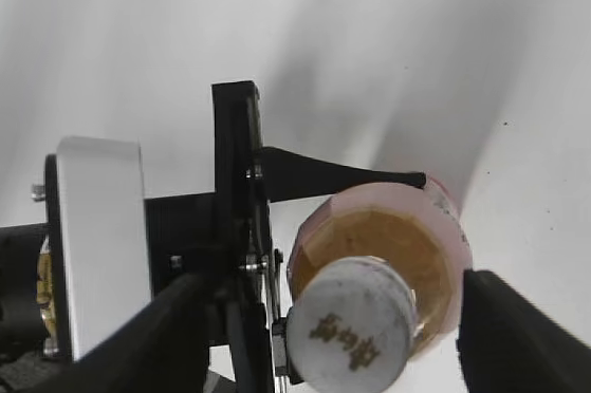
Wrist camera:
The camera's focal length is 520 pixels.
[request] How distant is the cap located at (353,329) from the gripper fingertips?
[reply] about 0.7 centimeters
